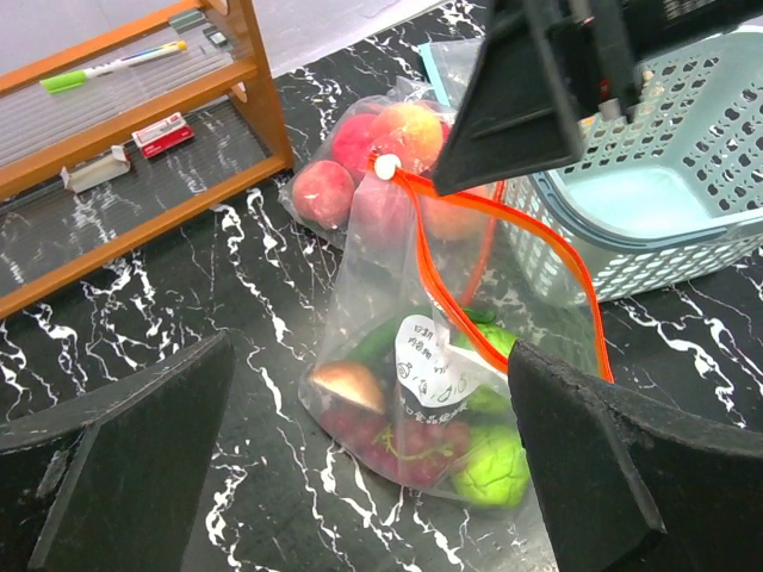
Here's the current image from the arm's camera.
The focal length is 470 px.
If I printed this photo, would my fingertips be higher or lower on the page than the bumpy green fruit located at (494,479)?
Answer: Higher.
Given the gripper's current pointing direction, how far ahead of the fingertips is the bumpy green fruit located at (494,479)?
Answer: 4.0 centimetres.
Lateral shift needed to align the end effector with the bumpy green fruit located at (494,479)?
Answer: 9.6 centimetres right.
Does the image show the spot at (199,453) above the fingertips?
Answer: No.
